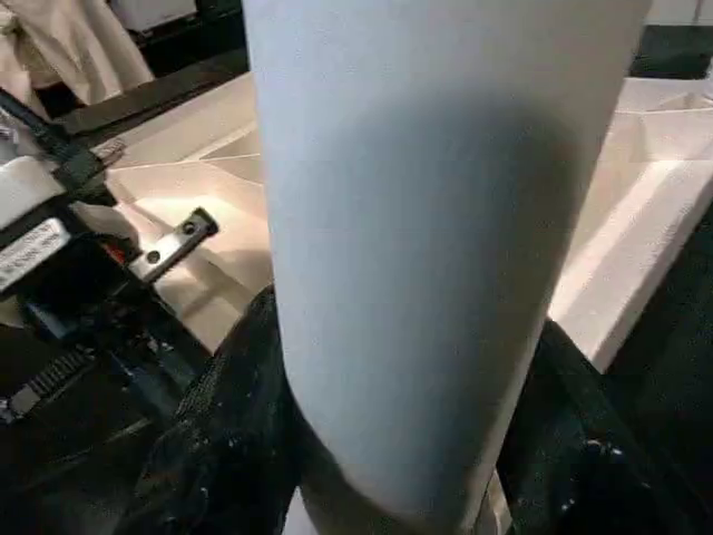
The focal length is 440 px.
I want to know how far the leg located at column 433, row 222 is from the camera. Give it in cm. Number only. 4.9
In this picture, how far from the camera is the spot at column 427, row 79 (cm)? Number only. 4.2
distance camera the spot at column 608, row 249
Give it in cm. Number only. 25.7
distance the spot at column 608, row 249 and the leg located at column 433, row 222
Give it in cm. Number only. 25.1
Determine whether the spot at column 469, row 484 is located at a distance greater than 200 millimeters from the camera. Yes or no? no
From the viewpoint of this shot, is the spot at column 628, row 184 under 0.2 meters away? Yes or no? no
